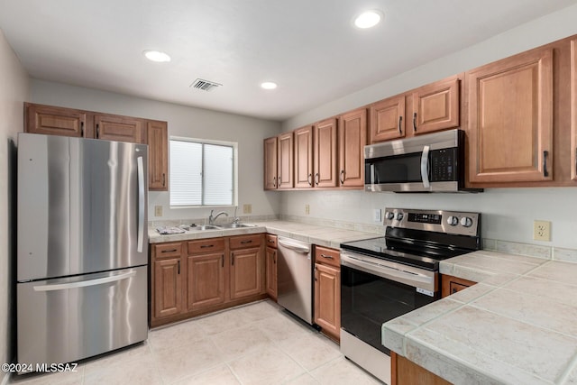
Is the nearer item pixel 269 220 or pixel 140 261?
pixel 140 261

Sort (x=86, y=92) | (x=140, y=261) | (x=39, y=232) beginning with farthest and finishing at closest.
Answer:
(x=86, y=92) → (x=140, y=261) → (x=39, y=232)

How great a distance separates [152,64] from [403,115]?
215 centimetres

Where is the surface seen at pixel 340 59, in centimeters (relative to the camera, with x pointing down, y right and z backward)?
(-111, 43, -235)

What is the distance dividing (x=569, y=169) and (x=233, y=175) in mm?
3433

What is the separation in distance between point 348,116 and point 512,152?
1.40 m

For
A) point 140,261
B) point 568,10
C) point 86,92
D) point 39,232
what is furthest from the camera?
point 86,92

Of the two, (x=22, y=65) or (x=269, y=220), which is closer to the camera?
(x=22, y=65)

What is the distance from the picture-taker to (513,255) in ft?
6.14

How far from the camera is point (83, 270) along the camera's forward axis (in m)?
2.19

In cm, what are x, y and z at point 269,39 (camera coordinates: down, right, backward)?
(-111, -14, -204)

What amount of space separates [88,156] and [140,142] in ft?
2.39

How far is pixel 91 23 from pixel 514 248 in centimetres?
319

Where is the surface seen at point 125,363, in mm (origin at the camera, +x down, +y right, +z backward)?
(1349, -1281, -2213)

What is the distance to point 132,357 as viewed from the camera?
2299 millimetres

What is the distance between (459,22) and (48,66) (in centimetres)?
328

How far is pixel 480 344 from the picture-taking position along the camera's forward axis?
28.1 inches

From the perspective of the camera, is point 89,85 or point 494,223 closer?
point 494,223

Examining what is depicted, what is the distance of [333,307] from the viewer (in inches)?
96.3

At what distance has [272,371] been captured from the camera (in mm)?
2100

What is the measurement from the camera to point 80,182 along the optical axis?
7.16ft

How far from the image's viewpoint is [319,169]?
3.10 meters

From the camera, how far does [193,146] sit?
371 centimetres
